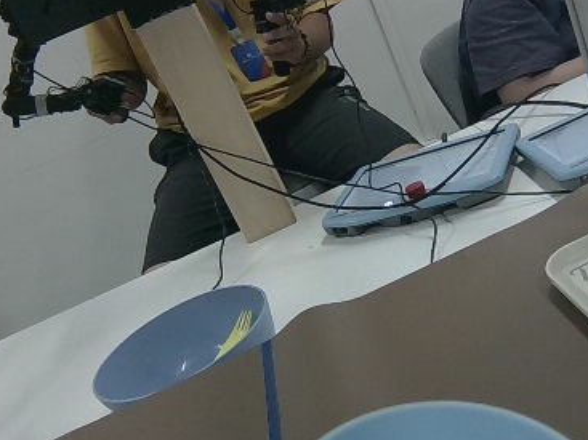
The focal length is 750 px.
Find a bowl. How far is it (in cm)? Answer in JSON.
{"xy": [177, 344], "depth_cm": 85.3}
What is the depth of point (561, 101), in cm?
124.0
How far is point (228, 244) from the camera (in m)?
1.319
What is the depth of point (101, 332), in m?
1.173
